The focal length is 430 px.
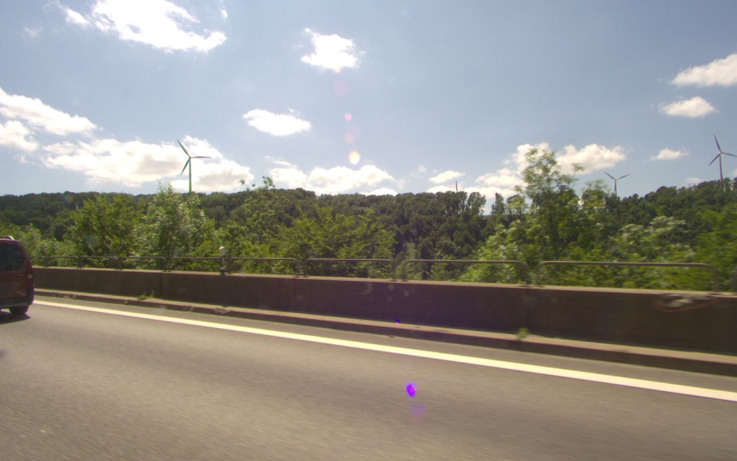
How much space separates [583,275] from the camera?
13660 mm

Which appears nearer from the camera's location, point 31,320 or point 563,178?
point 31,320

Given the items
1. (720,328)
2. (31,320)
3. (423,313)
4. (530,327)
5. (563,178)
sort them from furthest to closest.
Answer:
1. (563,178)
2. (31,320)
3. (423,313)
4. (530,327)
5. (720,328)

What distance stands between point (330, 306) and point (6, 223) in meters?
39.0

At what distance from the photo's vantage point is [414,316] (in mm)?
7894

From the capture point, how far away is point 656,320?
587cm

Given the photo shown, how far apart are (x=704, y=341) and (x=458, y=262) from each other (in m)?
3.62

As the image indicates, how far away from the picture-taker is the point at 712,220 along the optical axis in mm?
12964

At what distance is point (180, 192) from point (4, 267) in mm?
15425

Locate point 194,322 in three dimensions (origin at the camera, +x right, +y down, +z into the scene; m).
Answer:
(-3.79, 1.92, 9.44)

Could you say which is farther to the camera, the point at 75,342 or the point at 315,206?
the point at 315,206

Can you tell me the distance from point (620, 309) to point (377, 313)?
13.5 feet

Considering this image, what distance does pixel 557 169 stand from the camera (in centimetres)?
1985

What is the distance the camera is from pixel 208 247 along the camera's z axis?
23068 mm

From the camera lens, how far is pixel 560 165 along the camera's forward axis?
19731mm

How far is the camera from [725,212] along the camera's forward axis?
12.8m

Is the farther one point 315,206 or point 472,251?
point 315,206

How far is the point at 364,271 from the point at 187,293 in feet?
19.7

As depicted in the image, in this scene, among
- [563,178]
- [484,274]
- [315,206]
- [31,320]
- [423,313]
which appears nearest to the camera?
[423,313]

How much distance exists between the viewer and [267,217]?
30024 millimetres

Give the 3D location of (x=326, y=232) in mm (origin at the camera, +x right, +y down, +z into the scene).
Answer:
(-1605, 85, 16722)

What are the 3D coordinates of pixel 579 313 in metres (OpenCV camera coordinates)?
(3.16, 1.19, 6.39)

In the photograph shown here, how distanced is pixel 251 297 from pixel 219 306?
84 centimetres
